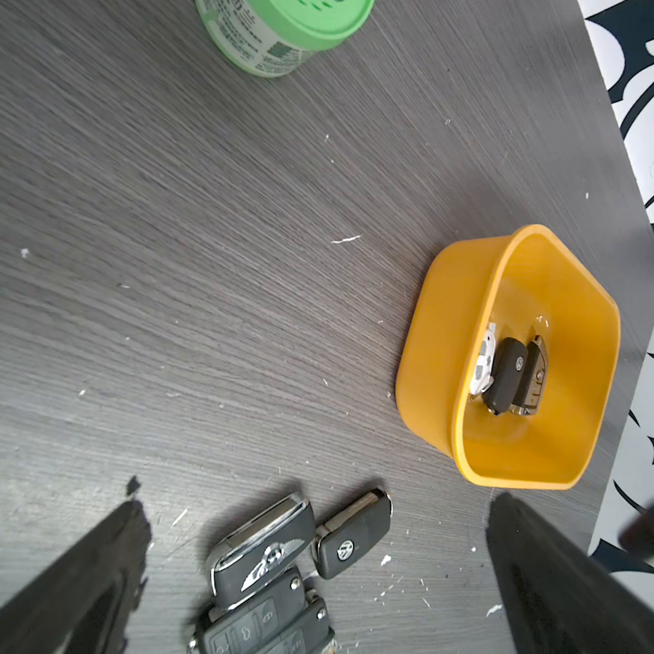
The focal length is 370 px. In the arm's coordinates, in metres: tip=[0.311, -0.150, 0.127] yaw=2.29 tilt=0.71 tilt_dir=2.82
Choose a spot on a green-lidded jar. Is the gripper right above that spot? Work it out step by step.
Green-lidded jar: at (267, 35)
Where the gripper would land: (182, 398)
Error right in the picture ≈ 0.030 m
Error up in the picture ≈ 0.149 m
Picture right, in the arm's axes = (cos(yaw), sin(yaw)) = (cos(2.29), sin(2.29)) = (-0.659, 0.752)
Picture up, in the arm's axes = (-sin(yaw), cos(yaw)) = (-0.752, -0.659)
Move = error right × picture right + error up × picture up = 0.030 × (-0.659, 0.752) + 0.149 × (-0.752, -0.659) = (-0.132, -0.076) m
Target = tip + move = (0.311, -0.150) + (-0.132, -0.076) = (0.179, -0.226) m
Length of the move = √((-0.132)² + (-0.076)²) = 0.152 m
Lined up (within 0.02 m)? 0.152 ≥ 0.02, so no
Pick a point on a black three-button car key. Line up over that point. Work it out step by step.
Black three-button car key: at (358, 527)
Where the gripper would land: (182, 398)
Error right in the picture ≈ 0.105 m
Error up in the picture ≈ -0.102 m
Picture right, in the arm's axes = (cos(yaw), sin(yaw)) = (cos(2.29), sin(2.29)) = (-0.659, 0.752)
Picture up, in the arm's axes = (-sin(yaw), cos(yaw)) = (-0.752, -0.659)
Move = error right × picture right + error up × picture up = 0.105 × (-0.659, 0.752) + (-0.102) × (-0.752, -0.659) = (0.008, 0.146) m
Target = tip + move = (0.311, -0.150) + (0.008, 0.146) = (0.319, -0.004) m
Length of the move = √(0.008² + 0.146²) = 0.146 m
Lined up already (within 0.02 m)? 0.146 ≥ 0.02, so no
